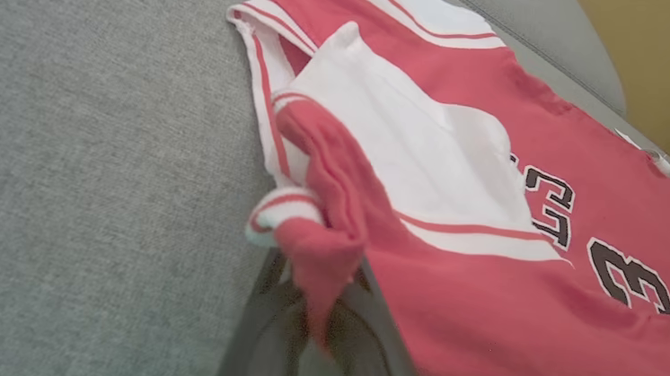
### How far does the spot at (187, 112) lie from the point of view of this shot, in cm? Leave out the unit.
15.4

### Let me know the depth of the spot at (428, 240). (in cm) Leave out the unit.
16.2

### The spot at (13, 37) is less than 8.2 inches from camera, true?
yes

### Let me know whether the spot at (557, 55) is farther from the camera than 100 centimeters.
no

